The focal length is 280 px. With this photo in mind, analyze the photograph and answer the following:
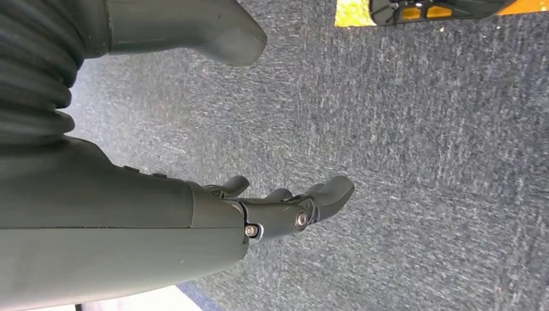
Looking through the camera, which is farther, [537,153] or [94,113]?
[94,113]

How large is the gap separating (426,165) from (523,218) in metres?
0.14

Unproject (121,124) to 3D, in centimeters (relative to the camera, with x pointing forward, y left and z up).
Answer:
(124.0, 68.1, 15.7)

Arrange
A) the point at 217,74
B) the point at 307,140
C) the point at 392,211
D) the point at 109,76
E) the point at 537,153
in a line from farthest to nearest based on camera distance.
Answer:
the point at 109,76 > the point at 217,74 > the point at 307,140 > the point at 392,211 > the point at 537,153

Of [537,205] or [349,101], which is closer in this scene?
[537,205]

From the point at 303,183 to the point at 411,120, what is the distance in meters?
0.26

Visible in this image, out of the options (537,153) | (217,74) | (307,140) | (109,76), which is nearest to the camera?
(537,153)

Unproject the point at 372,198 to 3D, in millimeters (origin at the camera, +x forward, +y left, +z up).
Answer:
(519, -185, -74)

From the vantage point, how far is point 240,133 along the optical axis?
2.399 ft

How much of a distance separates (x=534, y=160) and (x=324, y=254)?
0.40 metres

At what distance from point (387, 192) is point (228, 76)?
48.1 centimetres

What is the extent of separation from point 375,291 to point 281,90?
0.46 metres

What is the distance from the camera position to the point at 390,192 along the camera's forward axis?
0.50 metres

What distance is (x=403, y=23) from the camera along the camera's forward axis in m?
0.44

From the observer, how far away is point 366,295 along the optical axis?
1.830 feet

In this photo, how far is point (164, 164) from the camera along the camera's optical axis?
3.378 ft

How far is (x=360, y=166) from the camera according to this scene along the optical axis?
0.53m

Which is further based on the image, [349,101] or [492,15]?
[349,101]

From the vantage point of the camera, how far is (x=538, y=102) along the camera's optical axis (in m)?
0.35

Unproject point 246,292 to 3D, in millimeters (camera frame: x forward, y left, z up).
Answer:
(812, 80, -390)

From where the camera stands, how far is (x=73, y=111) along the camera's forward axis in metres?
1.70

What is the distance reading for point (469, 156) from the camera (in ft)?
1.34

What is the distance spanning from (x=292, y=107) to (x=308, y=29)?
158 mm
